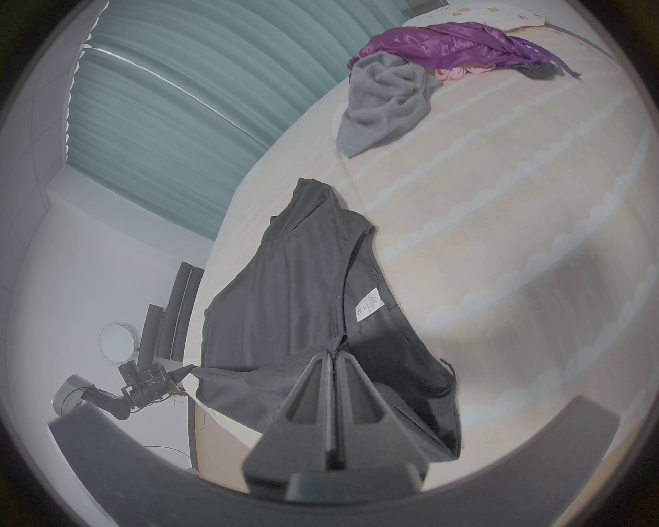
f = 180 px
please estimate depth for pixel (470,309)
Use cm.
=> 11.0
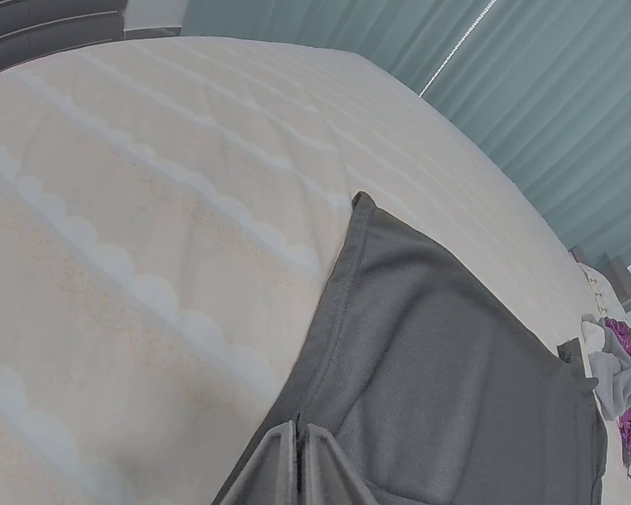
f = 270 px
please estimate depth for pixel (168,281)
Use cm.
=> 12.1
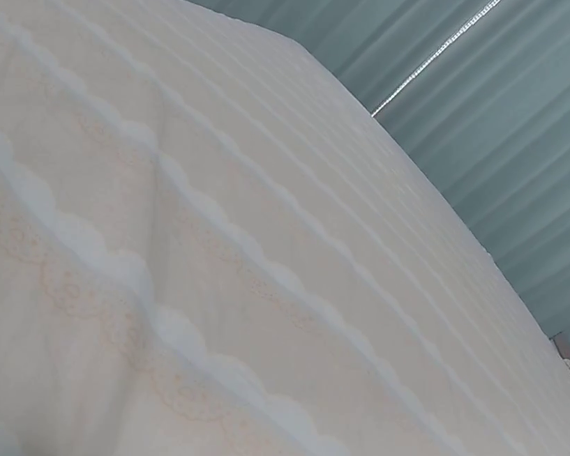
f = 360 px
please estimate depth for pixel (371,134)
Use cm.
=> 80.0
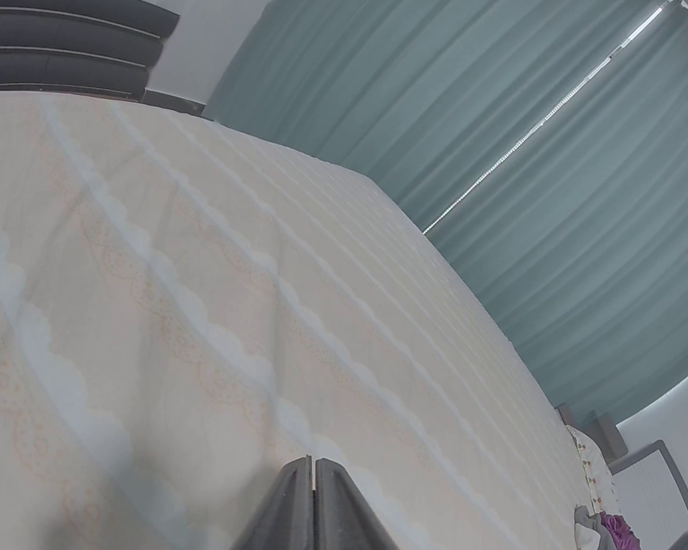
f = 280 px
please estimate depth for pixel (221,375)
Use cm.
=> 11.8
